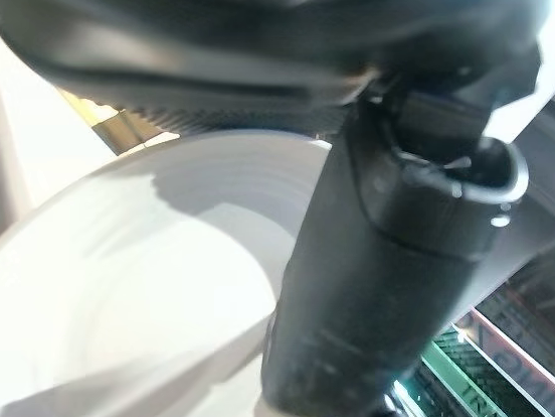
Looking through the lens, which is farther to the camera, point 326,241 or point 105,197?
point 105,197

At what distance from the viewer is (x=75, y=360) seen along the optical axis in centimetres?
13.0

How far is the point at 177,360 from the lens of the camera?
147 mm

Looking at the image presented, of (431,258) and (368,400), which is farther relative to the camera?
(368,400)

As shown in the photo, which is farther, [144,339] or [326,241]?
[144,339]

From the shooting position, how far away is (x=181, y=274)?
0.139 m

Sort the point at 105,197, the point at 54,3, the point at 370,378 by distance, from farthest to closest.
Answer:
the point at 105,197, the point at 370,378, the point at 54,3

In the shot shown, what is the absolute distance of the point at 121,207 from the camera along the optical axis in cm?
11.3

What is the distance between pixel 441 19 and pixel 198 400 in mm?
173

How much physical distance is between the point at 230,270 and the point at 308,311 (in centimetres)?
7.8

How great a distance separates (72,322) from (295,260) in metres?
0.107

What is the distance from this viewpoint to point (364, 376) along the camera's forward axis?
7.5 centimetres

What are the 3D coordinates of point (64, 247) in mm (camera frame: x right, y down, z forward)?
(-75, 14, 112)

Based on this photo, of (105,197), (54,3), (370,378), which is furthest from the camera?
(105,197)

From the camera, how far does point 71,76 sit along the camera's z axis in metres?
0.059

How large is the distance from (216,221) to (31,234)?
62mm

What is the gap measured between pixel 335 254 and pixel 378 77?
33mm

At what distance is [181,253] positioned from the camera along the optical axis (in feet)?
0.442

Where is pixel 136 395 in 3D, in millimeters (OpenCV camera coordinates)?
(-65, 86, 142)

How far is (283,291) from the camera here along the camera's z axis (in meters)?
0.080

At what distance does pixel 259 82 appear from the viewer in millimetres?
55

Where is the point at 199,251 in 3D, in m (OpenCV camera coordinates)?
(-0.035, 0.019, 0.136)
